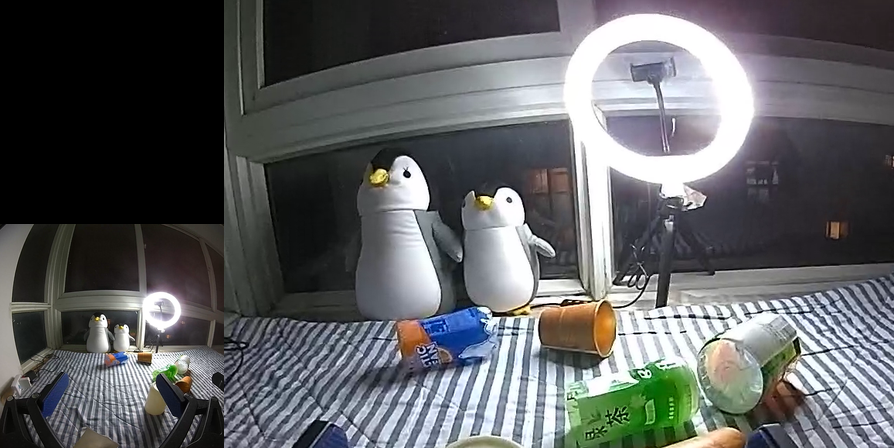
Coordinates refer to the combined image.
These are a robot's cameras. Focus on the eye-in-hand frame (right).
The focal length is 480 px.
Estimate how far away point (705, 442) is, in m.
0.33
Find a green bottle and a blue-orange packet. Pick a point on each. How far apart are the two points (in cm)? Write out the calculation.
Green bottle: at (633, 402), depth ≈ 42.8 cm
Blue-orange packet: at (445, 339), depth ≈ 59.7 cm
Offset across the image ≈ 21.0 cm
Depth offset = 59.7 - 42.8 = 16.9 cm
Total distance = sqrt(offset across the image^2 + depth offset^2) = sqrt(21.0^2 + 16.9^2) = 27.0 cm
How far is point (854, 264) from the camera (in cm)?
85.1
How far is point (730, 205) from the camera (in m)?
0.84
